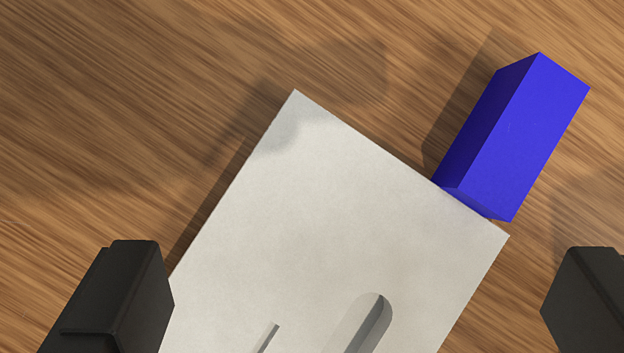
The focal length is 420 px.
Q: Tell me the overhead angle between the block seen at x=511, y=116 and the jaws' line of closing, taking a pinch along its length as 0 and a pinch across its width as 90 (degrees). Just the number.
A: 59
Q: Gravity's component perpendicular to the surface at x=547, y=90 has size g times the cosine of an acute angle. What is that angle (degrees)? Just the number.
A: 0
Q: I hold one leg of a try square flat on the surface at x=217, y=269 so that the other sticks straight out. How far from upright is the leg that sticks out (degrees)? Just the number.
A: 0
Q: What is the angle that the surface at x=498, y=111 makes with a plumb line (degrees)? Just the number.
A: 0
